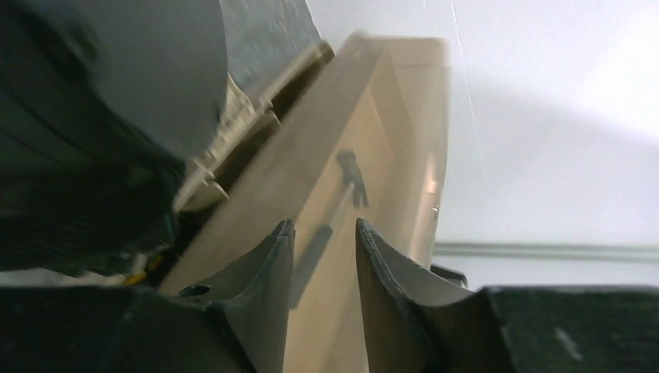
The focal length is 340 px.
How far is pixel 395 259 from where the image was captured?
0.317 ft

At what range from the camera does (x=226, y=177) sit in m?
0.295

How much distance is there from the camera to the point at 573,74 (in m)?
0.527

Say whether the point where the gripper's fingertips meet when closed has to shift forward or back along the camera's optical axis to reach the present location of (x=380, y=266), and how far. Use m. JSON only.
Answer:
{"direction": "back", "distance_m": 0.057}

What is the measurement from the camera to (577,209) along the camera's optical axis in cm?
68.5

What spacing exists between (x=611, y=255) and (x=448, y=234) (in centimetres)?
32.9

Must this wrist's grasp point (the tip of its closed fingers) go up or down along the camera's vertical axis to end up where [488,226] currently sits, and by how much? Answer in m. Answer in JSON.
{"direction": "down", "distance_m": 0.074}

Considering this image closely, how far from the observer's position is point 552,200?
69.0 cm

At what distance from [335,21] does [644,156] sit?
587 mm

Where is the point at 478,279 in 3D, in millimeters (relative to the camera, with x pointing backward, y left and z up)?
(-784, -353, -214)

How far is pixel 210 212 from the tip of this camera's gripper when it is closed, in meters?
0.160

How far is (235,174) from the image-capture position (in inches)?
11.73

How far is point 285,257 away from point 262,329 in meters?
0.041

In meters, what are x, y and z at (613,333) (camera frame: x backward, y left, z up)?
(-0.030, -0.026, -0.013)

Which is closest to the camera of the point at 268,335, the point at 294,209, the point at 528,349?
the point at 528,349

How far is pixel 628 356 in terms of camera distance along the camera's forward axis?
29 millimetres

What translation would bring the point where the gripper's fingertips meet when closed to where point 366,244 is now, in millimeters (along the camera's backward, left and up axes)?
(41, -14, -1)

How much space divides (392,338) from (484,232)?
826mm

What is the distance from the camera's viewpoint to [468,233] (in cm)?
83.1

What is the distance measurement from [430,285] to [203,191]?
23.3 cm

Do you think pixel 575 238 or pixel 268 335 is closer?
pixel 268 335

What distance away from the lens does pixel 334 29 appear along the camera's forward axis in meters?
0.608

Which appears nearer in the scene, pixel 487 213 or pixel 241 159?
pixel 241 159

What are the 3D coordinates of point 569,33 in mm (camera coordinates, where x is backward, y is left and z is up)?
(-494, -359, 231)

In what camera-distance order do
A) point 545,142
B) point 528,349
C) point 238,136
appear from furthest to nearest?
1. point 545,142
2. point 238,136
3. point 528,349

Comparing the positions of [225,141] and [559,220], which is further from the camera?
[559,220]

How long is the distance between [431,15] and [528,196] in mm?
424
